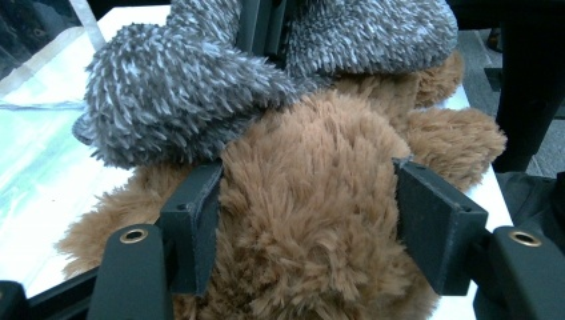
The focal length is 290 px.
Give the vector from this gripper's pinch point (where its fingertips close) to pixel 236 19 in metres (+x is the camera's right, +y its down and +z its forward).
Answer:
(-0.029, -0.068, 0.011)

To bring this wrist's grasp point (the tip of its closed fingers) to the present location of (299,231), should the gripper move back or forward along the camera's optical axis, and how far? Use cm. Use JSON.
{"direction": "back", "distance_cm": 3.1}

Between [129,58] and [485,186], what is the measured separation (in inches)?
8.87

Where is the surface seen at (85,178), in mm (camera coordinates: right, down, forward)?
(-168, 15, 245)

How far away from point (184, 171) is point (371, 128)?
0.207 ft

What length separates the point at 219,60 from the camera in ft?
0.327

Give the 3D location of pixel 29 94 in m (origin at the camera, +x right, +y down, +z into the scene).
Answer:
(-0.284, -0.075, 0.323)

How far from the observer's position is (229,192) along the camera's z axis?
0.285 feet

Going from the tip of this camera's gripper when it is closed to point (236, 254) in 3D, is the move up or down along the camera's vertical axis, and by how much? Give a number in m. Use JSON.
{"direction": "down", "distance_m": 0.020}

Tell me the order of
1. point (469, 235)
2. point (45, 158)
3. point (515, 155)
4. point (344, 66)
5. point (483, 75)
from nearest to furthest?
point (469, 235) < point (344, 66) < point (45, 158) < point (515, 155) < point (483, 75)

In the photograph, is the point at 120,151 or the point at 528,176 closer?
the point at 120,151

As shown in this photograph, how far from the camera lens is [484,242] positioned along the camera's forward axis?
0.068 m

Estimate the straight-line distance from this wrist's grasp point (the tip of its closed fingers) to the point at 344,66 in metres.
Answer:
0.057

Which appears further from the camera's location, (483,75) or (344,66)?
(483,75)

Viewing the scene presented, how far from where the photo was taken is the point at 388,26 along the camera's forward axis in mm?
132

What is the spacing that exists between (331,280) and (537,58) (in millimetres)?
395

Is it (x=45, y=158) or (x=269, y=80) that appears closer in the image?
(x=269, y=80)

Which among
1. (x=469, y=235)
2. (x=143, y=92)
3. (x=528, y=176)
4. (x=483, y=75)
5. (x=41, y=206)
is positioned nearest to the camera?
(x=469, y=235)

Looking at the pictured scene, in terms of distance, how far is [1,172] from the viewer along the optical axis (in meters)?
0.260

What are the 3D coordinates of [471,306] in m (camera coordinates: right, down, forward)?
(0.102, 0.079, 0.155)

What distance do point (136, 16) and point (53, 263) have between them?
0.398 m

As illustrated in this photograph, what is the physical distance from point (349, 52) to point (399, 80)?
0.035m

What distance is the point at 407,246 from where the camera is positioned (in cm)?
8.6

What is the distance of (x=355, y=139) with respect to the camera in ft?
0.304

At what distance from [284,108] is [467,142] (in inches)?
3.74

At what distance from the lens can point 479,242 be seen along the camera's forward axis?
0.222 ft

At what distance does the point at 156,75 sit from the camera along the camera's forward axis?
0.096 metres
